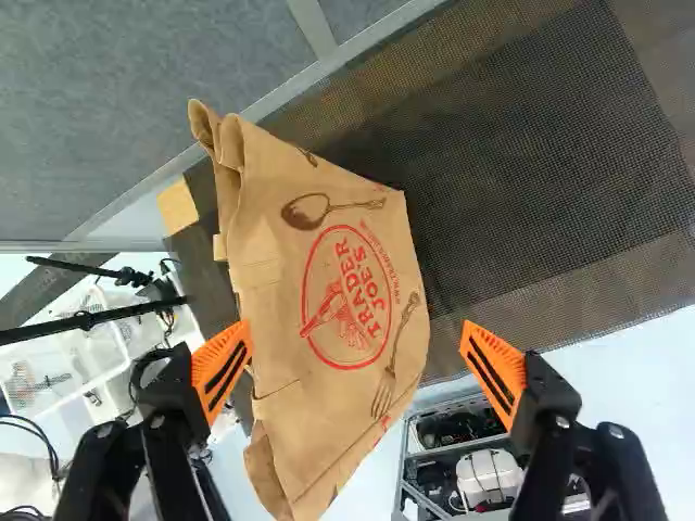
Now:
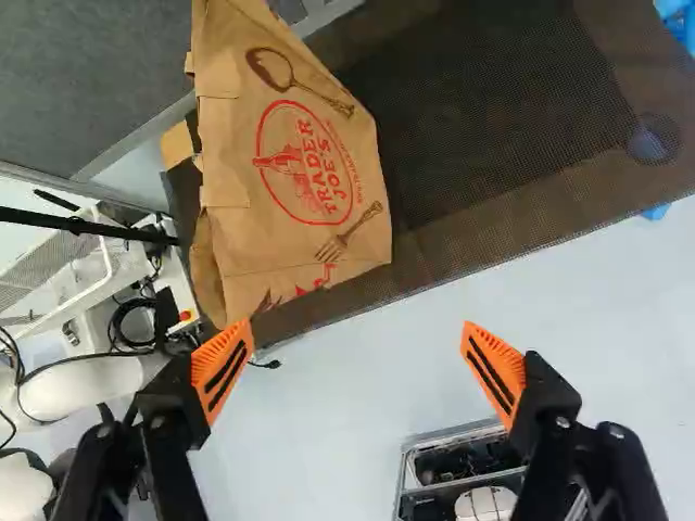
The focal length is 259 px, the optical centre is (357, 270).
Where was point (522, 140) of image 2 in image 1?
[573, 218]
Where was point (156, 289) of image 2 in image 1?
[172, 343]
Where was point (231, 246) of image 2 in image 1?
[293, 453]
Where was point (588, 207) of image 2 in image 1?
[641, 295]
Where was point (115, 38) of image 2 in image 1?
[93, 114]
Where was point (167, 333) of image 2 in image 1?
hidden
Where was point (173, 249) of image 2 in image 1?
[185, 307]
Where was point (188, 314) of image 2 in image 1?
hidden
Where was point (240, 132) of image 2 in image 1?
[285, 312]
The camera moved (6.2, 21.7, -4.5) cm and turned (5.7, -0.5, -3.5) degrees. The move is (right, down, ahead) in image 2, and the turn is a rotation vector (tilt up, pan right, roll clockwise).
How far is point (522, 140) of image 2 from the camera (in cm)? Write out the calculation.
Same point in image 1: (573, 218)
Lens distortion: small
Without the rotation = (573, 218) rotated by (-5.7, 0.5, 3.5) degrees = (576, 257)
Disparity in y = 257 − 140 = 117 px
Pixels from centre = 257 − 270 = -13 px
Depth = (focal length × move down − pixels from centre × move ahead) ÷ disparity = (259 × 21.7 − (-13) × (-4.5)) ÷ 117 = (5620.3 − 58.5) ÷ 117 = 5561.8 ÷ 117 = 47.5 cm
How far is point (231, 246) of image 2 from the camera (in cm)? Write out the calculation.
Same point in image 1: (293, 453)
Lens distortion: small
Without the rotation = (293, 453) rotated by (-5.7, 0.5, 3.5) degrees = (278, 489)
Disparity in y = 489 − 246 = 243 px
Pixels from centre = 489 − 270 = 219 px
Depth = (focal length × move down − pixels from centre × move ahead) ÷ disparity = (259 × 21.7 − 219 × (-4.5)) ÷ 243 = (5620.3 − (-985.5)) ÷ 243 = 6605.8 ÷ 243 = 27.2 cm
